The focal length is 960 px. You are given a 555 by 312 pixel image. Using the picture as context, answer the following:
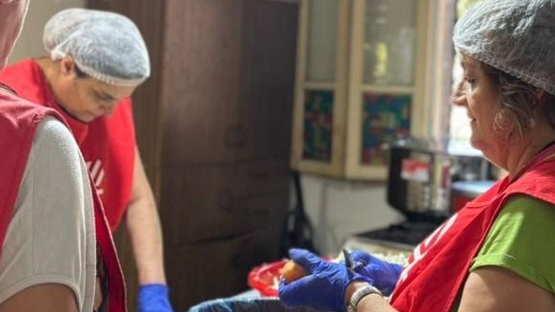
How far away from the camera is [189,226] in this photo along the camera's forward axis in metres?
3.99

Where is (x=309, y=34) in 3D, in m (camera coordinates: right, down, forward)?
(0.16, -0.59, 4.63)

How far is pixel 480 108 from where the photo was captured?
151cm

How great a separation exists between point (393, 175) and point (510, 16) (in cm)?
238

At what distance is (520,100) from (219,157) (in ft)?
8.98

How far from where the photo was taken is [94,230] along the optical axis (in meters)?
0.99

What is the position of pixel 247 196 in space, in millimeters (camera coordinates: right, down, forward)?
(-136, 181, 4328)

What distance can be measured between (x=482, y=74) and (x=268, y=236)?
3.09 meters

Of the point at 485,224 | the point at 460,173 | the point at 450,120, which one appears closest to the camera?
the point at 485,224

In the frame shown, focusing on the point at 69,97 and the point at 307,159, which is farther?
the point at 307,159

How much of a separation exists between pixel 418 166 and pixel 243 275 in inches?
40.2

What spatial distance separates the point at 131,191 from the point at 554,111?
1.66 metres

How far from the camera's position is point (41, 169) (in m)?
0.89

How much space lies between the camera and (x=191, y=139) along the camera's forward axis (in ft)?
12.9

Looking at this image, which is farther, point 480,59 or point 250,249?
point 250,249

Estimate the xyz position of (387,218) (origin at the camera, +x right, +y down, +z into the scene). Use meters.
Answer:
(0.52, 0.29, 4.50)

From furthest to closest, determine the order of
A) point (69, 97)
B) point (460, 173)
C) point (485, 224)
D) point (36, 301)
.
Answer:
point (460, 173)
point (69, 97)
point (485, 224)
point (36, 301)

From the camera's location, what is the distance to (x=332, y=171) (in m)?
4.54

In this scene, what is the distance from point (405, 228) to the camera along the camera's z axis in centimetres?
385

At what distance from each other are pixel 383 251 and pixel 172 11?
1.23 meters

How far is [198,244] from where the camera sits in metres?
4.04

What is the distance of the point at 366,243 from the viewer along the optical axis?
367 centimetres

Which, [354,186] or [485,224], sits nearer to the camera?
[485,224]
